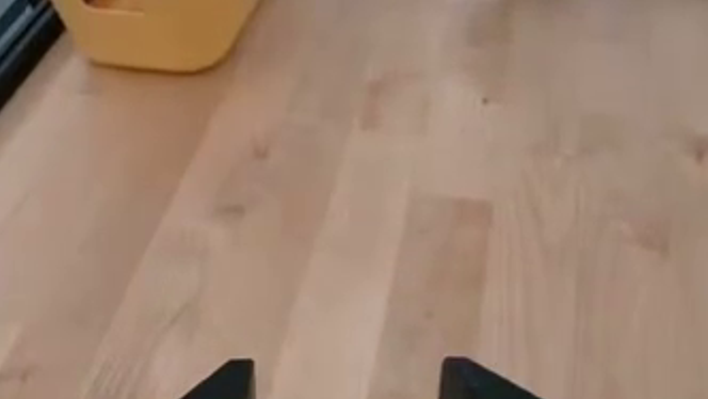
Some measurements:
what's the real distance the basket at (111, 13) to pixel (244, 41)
10.3 cm

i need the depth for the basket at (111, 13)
46.6 cm

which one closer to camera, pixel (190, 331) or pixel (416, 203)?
pixel (190, 331)

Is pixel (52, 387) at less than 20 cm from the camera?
no

